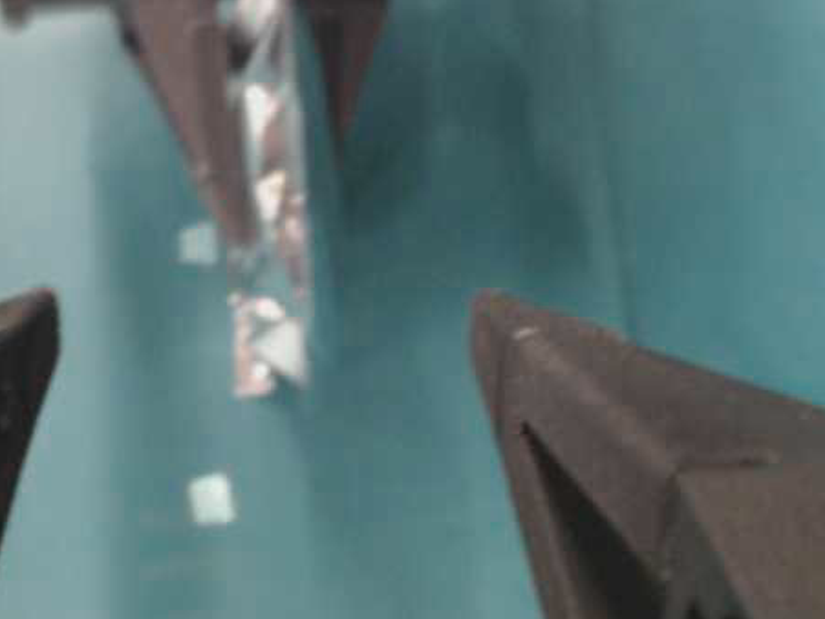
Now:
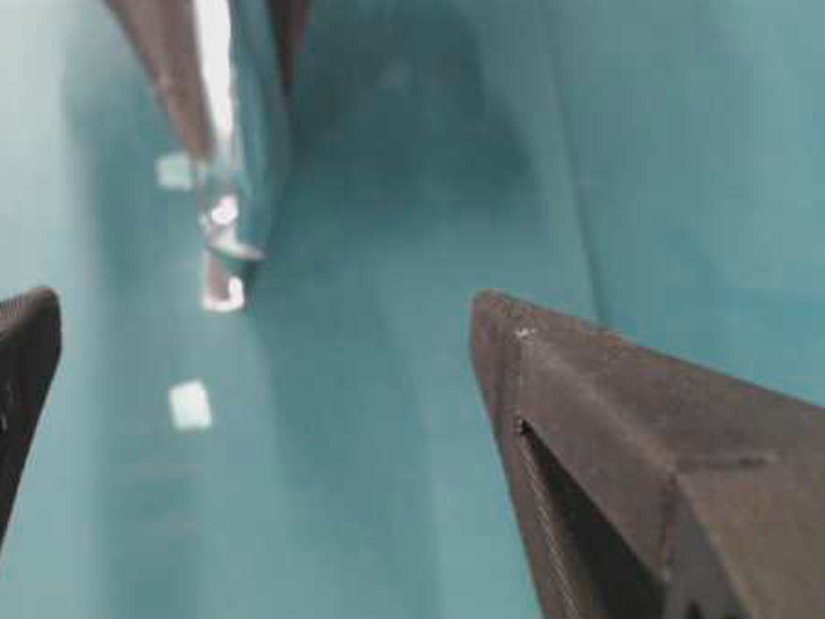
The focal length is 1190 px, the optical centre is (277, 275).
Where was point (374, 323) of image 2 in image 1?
[414, 409]
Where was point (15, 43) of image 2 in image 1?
[34, 96]
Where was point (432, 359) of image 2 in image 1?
[475, 450]
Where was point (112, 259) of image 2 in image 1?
[137, 336]
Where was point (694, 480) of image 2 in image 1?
on the gripper
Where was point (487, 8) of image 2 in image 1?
[542, 64]
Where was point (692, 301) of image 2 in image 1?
hidden
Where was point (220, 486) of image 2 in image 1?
[249, 583]
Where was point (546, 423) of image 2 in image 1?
on the gripper
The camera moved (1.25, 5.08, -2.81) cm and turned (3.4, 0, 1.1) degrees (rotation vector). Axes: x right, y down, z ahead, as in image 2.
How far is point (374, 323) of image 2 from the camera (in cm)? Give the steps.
In image 1: (414, 409)
Lens distortion: small
Without the rotation = (414, 409) rotated by (-3.4, 0, -1.1) degrees = (418, 478)
Shift in y = 478 - 323 = 155 px
Pixels from centre = 478 - 275 = 203 px
Depth = (focal length * move down - pixels from centre * move ahead) / shift = (1190 * 5.08 - 203 * (-2.81)) / 155 = (6045.2 - (-570.43)) / 155 = 6615.63 / 155 = 42.7 cm
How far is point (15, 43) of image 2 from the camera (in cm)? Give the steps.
In image 1: (34, 96)
Lens distortion: small
Without the rotation = (34, 96) rotated by (-3.4, 0, -1.1) degrees = (33, 172)
Shift in y = 172 - 43 = 129 px
Pixels from centre = 172 - 275 = -103 px
Depth = (focal length * move down - pixels from centre * move ahead) / shift = (1190 * 5.08 - (-103) * (-2.81)) / 129 = (6045.2 - 289.43) / 129 = 5755.77 / 129 = 44.6 cm
